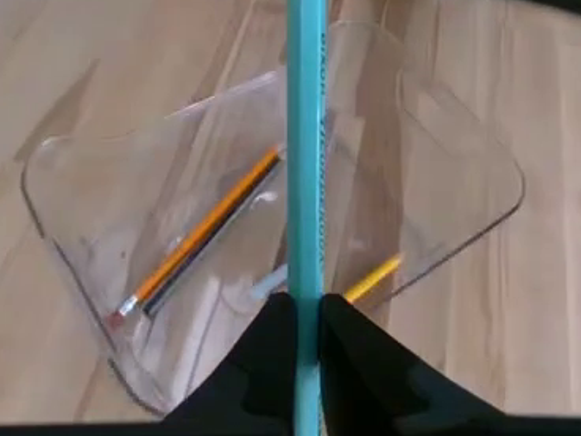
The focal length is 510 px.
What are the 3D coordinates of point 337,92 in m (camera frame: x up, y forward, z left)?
(0.111, 0.461, -0.040)

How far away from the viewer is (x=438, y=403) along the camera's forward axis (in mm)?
64

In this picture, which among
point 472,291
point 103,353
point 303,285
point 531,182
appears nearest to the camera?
point 303,285

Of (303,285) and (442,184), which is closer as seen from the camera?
(303,285)

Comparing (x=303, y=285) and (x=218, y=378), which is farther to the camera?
(x=303, y=285)

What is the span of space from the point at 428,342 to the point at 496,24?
1.165 ft

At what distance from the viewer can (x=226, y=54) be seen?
0.460m

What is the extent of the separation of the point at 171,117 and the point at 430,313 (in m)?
0.253

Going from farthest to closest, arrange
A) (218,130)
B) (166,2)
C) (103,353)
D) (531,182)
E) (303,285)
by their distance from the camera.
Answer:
(166,2) > (531,182) > (218,130) > (103,353) > (303,285)

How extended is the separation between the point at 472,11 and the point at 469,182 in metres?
0.216

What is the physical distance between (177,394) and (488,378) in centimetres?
21.3

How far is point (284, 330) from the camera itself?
0.086 m

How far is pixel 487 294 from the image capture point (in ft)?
1.281

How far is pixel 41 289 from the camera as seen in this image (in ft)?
1.094

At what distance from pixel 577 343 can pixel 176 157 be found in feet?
1.087

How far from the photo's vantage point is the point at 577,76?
1.713ft

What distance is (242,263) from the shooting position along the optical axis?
0.368 m

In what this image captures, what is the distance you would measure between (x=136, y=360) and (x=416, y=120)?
307 millimetres

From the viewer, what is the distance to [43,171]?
1.229 ft

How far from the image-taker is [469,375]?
0.358 metres

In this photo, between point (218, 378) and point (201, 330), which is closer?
point (218, 378)

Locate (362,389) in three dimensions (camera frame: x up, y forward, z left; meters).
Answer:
(-0.023, 0.069, -0.009)

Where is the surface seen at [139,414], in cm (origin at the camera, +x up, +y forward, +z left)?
(-12.2, 30.9, 9.4)
